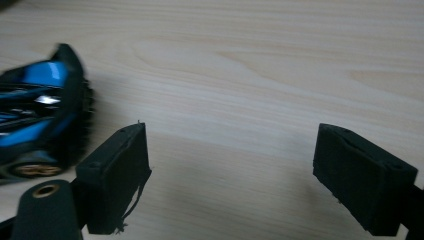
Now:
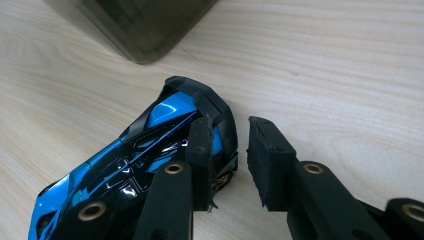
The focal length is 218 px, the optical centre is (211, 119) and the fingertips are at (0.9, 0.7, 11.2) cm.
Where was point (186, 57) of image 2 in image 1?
[28, 8]
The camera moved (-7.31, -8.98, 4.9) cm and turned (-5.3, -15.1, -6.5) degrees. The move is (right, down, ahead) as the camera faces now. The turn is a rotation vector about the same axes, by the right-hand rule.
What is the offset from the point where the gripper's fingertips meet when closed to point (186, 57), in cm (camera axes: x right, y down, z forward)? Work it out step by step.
Same point in image 1: (28, 8)
Lens distortion: small
Without the rotation = (28, 8) rotated by (5.3, 15.1, 6.5) degrees = (116, -14)
Shift in y = -14 − 57 = -71 px
Pixels from centre = -14 − 119 = -133 px
Depth = (focal length × move down − pixels from centre × move ahead) / shift = (218 × (-8.98) − (-133) × 4.9) / (-71) = (-1957.64 − (-651.7)) / (-71) = -1305.94 / (-71) = 18.4 cm
Right of the camera = (x − centre x) × depth / focal length = (186 − 211) × 18.4 / 218 = -2.1 cm
Down from the camera = (y − centre y) × depth / focal length = (57 − 119) × 18.4 / 218 = -5.2 cm
From the fingertips = (right, down, depth) − fingertips = (-2.1, -5.2, 18.4) − (0.9, 0.7, 11.2) = (-3.0, -5.9, 7.2) cm
Between the fingers? no
